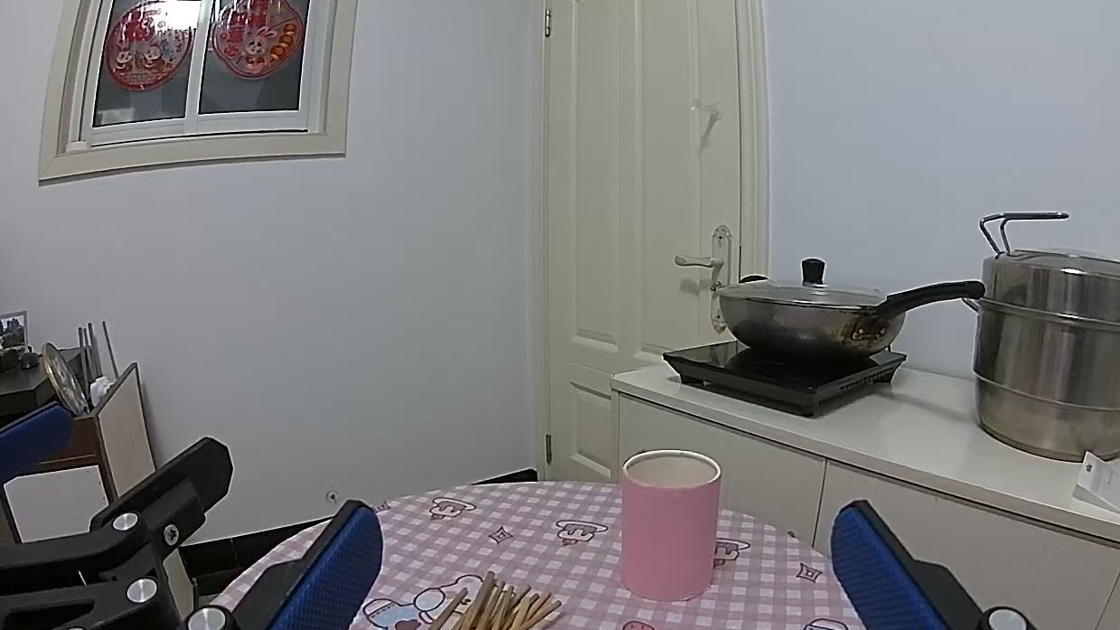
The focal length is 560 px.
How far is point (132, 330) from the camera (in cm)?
118.1
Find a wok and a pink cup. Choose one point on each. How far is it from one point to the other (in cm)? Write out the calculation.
Wok: pixel (807, 318), depth ~ 74.7 cm
Pink cup: pixel (669, 523), depth ~ 41.2 cm
Gap in the image plane ~ 29.2 cm
Depth gap = 74.7 - 41.2 = 33.5 cm
Distance = sqrt(gap in the image plane**2 + depth gap**2) = sqrt(29.2**2 + 33.5**2) = 44.4 cm
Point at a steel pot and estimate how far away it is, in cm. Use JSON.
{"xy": [1060, 354], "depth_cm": 49.1}
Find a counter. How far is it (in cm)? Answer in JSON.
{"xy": [925, 445], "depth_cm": 57.7}
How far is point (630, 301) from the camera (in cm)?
159.8
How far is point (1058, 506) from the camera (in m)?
0.390
